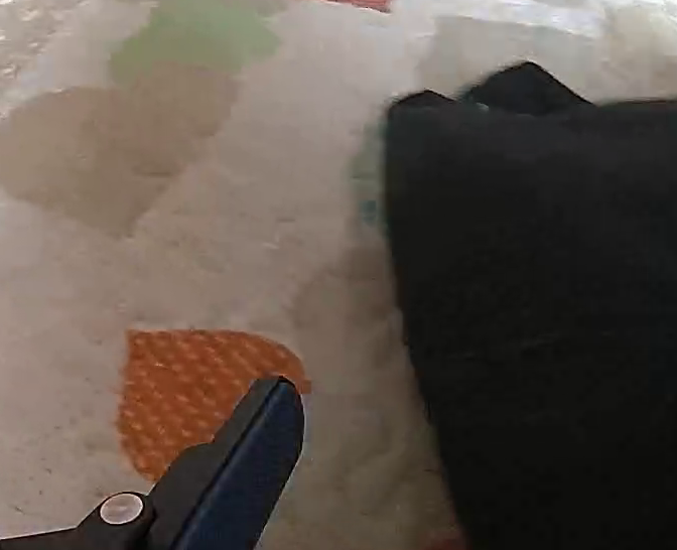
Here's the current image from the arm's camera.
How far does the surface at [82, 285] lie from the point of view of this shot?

The surface at [82, 285] sits about 24.3 cm away.

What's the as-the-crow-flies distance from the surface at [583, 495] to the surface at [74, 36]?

Close to 36.8 cm.

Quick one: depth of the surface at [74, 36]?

35.3 cm.

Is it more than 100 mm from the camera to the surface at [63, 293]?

Yes

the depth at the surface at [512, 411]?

The depth is 16.1 cm.

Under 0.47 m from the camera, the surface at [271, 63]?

Yes

